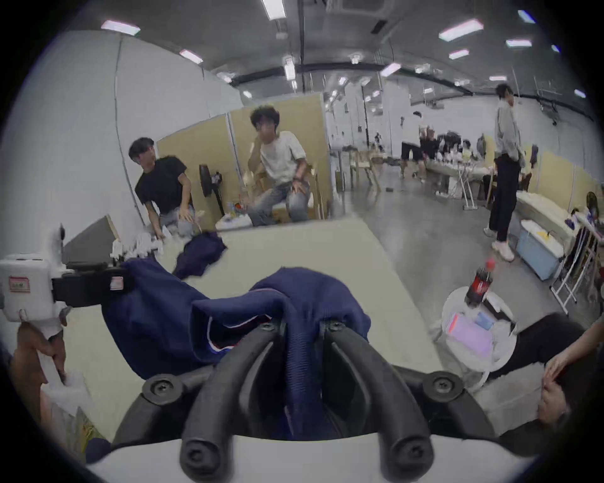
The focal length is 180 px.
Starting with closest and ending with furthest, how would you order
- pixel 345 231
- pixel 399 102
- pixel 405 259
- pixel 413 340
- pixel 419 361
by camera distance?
pixel 419 361 → pixel 413 340 → pixel 345 231 → pixel 405 259 → pixel 399 102

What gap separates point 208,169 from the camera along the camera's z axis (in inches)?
62.31

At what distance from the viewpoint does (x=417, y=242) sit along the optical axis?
1.462 metres

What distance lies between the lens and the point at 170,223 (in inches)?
49.36

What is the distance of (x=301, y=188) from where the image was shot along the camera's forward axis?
4.341 ft

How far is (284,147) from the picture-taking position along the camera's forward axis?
124.4 centimetres

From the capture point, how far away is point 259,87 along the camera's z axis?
4.709m

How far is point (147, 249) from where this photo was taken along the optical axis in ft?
2.667

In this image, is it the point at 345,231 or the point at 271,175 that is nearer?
the point at 345,231

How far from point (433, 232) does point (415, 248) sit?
0.431 m

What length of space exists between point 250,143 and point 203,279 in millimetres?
1577

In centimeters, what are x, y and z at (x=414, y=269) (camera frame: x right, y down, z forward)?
(85.0, 20.7, 118.1)

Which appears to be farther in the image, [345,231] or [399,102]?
[399,102]

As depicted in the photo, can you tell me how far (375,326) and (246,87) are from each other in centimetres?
746.5

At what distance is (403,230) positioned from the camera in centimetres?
169.8

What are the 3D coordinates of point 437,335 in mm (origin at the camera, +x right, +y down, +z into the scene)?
(363, 250, 345)

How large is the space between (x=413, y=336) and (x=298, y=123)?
1.880 metres

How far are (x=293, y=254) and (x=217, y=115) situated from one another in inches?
71.73

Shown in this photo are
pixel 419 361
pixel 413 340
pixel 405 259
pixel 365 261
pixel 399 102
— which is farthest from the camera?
pixel 399 102

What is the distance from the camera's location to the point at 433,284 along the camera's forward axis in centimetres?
100.9

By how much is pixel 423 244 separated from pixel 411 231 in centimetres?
25.8

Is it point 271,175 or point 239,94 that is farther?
point 239,94

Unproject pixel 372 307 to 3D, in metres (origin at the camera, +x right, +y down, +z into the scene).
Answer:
(0.196, 0.183, 0.451)
